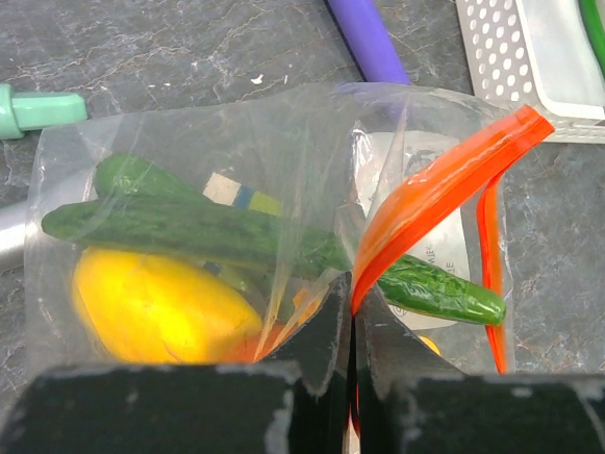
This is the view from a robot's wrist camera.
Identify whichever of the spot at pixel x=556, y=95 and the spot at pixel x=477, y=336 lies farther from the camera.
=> The spot at pixel x=556, y=95
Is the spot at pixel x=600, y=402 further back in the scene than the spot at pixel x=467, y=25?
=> No
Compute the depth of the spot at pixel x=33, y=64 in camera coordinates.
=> 0.32 metres
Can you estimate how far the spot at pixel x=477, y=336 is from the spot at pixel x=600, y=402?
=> 0.35 metres
